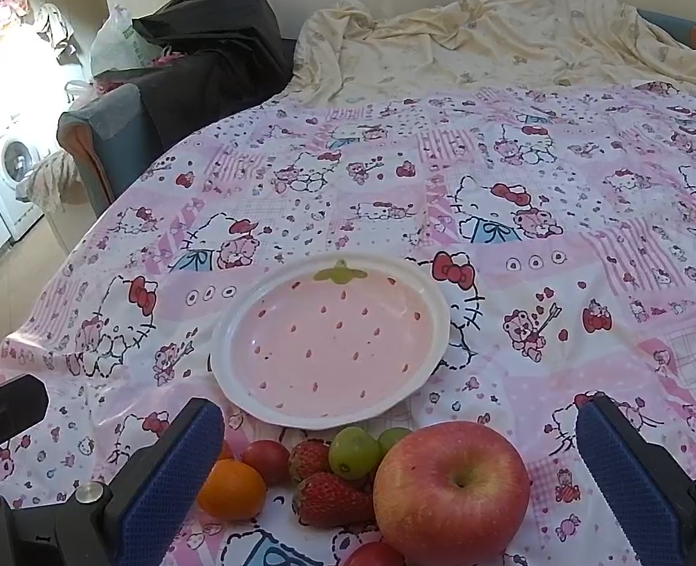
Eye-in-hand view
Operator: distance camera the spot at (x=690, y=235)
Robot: About 34.0 cm.
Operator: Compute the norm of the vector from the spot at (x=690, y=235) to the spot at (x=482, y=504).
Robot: About 37.4 cm.
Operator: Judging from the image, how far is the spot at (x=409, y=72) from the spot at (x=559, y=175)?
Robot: About 75.8 cm.
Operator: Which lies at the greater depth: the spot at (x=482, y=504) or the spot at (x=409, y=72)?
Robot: The spot at (x=409, y=72).
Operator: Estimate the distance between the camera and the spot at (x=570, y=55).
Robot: About 101.9 cm.
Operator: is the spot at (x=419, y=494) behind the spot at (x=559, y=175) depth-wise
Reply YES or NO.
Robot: NO.
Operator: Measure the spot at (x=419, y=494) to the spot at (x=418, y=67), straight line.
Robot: About 117.7 cm.
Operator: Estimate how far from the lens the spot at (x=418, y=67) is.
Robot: About 110.0 cm.
